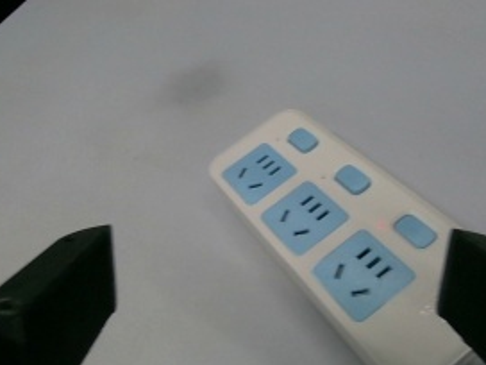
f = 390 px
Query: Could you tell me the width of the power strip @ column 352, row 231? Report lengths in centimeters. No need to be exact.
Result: about 7 cm
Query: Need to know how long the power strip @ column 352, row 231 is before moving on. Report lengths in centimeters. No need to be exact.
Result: about 16 cm
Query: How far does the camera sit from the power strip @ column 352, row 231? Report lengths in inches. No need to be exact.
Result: about 7 in
